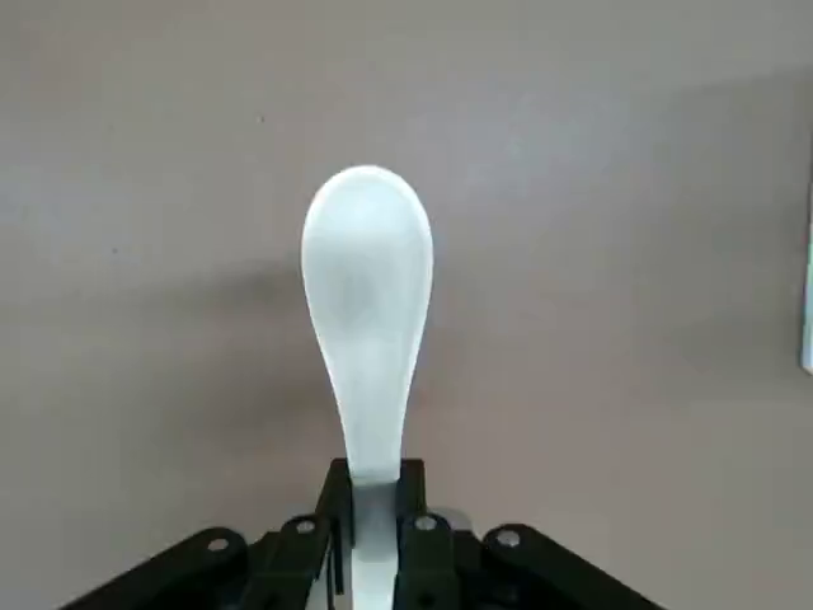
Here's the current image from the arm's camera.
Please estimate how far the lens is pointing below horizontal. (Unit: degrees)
80
